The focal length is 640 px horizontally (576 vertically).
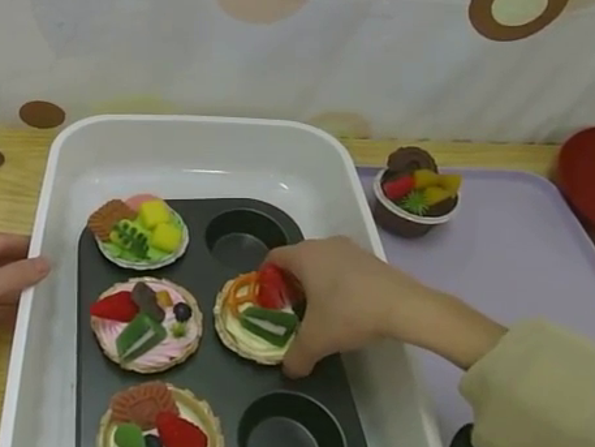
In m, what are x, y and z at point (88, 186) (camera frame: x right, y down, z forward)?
(-0.179, -0.033, 0.537)

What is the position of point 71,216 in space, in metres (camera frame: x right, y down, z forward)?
(-0.189, -0.004, 0.524)

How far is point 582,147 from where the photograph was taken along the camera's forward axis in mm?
660

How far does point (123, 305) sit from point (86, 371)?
5.5 centimetres

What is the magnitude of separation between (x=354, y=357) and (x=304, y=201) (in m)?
0.152

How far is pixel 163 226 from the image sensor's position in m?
0.478

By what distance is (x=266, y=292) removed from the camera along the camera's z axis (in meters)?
0.455

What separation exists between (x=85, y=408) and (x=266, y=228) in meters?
0.206

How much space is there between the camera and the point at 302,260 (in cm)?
43.1

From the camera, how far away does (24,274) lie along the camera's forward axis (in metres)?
0.400

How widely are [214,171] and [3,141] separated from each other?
0.689 ft

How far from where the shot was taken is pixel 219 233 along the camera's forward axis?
20.87 inches

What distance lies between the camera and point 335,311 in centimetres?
39.1

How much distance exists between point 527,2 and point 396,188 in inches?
7.67

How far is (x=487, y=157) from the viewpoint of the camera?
68.4 cm

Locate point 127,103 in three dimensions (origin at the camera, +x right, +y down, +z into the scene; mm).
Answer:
(-156, -122, 575)

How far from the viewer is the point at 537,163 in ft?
2.239
